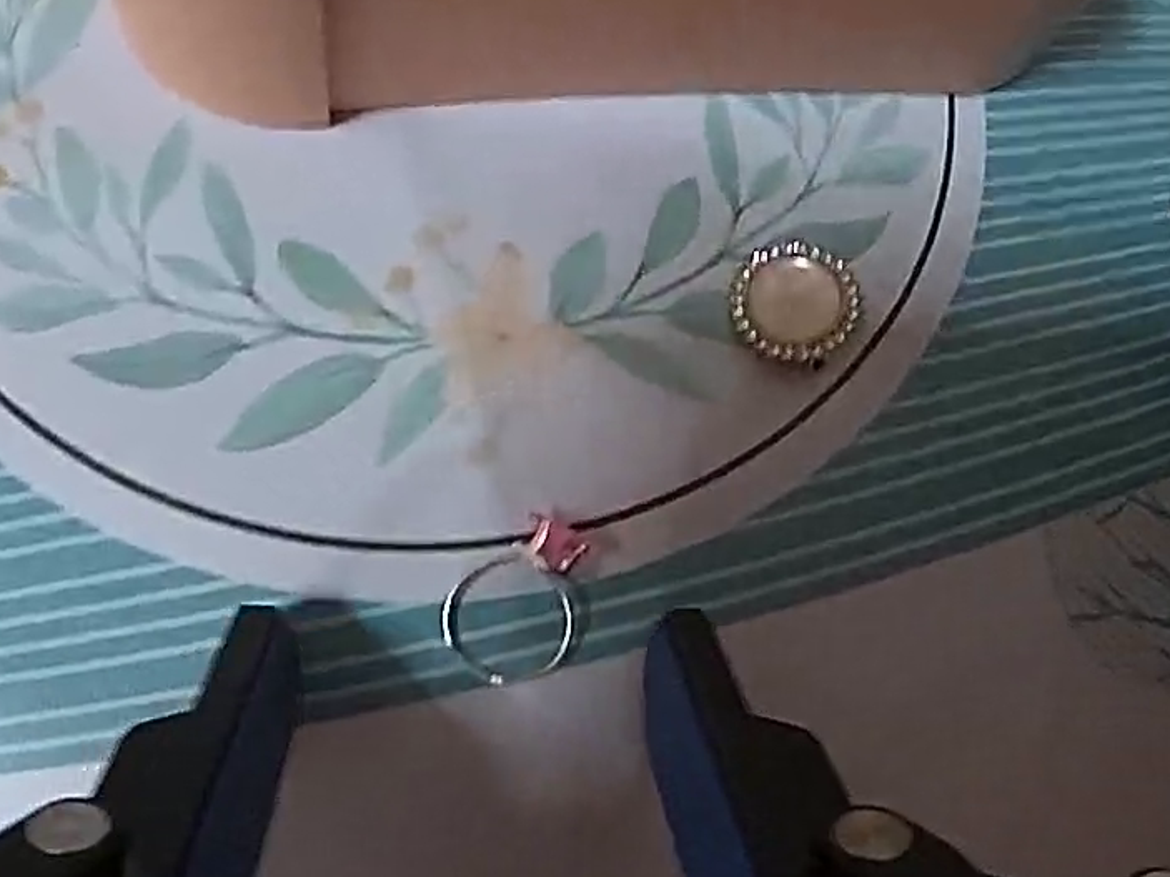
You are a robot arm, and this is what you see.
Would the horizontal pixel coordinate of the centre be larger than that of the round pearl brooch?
no
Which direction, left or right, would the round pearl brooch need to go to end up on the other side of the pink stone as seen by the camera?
left
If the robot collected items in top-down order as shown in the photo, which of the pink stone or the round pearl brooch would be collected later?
the pink stone
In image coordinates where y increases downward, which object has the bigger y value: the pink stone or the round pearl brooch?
the pink stone
